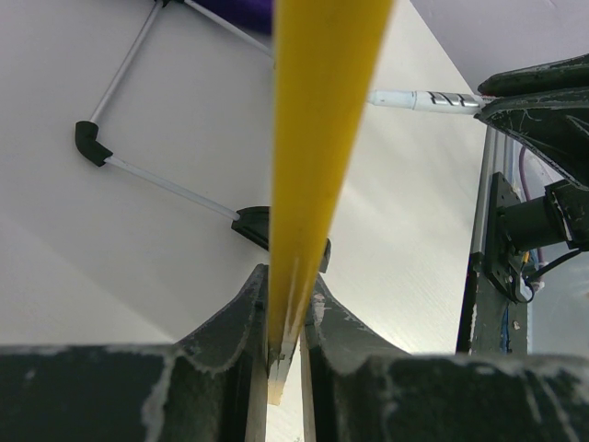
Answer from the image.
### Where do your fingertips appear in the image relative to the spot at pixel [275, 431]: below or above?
above

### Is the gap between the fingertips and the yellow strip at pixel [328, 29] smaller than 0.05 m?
no

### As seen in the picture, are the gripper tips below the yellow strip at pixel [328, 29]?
yes

